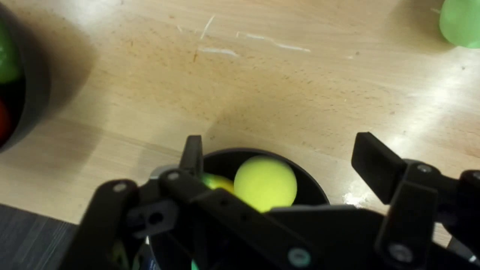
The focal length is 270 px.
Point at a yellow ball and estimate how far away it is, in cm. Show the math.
Position in the image: (266, 183)
Opposite edges: (236, 173), (295, 196)
Size in the image = √((295 − 236)² + (196 − 173)²) = 63 px
Actual size ≈ 6.3 cm
Depth = focal length × actual size ÷ size in the image = 270 × 6.3 ÷ 63 = 27.0 cm
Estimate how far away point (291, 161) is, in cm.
27.2
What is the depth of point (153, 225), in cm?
10.6
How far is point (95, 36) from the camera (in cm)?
30.1
